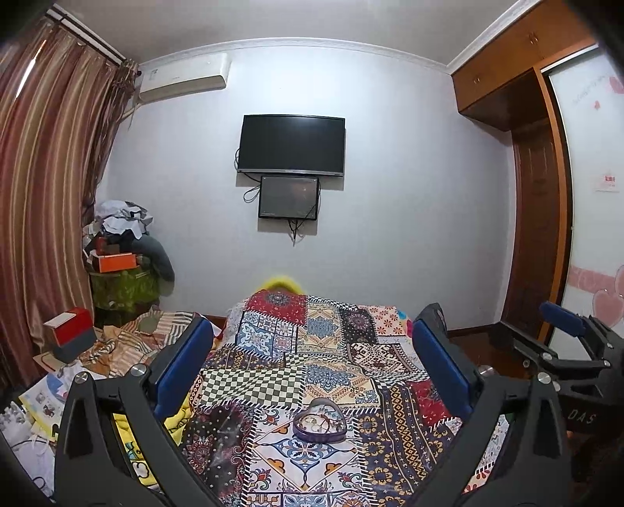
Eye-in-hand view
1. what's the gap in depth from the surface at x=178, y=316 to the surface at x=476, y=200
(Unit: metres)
0.63 m
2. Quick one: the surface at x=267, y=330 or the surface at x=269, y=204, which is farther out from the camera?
the surface at x=269, y=204
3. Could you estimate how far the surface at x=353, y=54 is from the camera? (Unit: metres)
1.52 m
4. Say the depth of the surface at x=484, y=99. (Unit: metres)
1.24 m
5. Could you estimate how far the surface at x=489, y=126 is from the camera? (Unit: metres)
1.63 m
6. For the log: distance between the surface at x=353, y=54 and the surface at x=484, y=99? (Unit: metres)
1.17 m
